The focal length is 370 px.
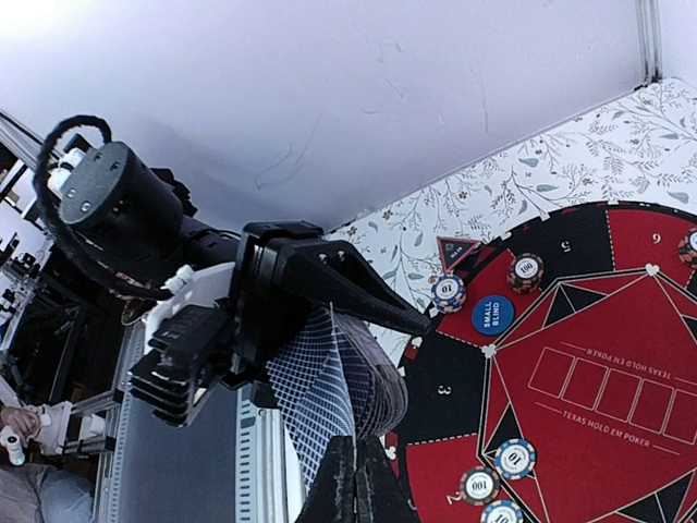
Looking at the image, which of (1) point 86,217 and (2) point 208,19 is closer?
(1) point 86,217

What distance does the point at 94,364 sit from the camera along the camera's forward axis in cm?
266.7

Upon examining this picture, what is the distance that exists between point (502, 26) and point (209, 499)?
80.3cm

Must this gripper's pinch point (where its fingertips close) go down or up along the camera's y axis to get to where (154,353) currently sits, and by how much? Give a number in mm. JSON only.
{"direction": "up", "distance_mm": 18}

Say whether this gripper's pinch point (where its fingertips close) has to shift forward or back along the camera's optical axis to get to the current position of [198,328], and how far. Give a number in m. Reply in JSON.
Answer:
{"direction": "forward", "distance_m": 0.042}

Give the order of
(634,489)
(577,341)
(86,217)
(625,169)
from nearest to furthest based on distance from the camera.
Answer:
1. (86,217)
2. (634,489)
3. (577,341)
4. (625,169)

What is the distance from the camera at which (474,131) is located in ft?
1.871

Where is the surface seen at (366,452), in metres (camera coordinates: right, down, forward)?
(0.004, 0.046, 0.080)

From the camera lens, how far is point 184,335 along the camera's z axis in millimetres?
128

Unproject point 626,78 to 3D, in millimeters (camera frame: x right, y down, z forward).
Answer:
(501, -327, 487)

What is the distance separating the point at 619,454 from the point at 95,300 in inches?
159.13

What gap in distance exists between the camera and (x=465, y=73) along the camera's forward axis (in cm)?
49.6

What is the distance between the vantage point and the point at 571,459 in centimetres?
26.3

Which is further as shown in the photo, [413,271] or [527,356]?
[413,271]

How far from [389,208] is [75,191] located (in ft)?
1.542

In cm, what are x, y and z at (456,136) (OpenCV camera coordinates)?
(17.7, -20.4, 57.7)

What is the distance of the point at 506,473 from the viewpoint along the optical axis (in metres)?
0.286

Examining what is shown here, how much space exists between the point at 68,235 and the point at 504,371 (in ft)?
1.236

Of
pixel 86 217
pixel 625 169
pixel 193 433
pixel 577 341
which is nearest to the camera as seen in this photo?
pixel 86 217

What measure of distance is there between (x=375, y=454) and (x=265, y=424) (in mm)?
438

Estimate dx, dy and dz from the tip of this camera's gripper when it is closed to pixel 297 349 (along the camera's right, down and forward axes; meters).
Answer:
(-0.030, -0.004, 0.103)

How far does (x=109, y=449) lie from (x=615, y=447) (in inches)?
33.19

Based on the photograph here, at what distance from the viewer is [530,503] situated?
259 mm

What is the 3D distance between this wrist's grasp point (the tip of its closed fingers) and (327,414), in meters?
0.039

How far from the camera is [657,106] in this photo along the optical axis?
409 millimetres

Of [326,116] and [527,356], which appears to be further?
[326,116]

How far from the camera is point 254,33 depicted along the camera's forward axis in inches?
16.95
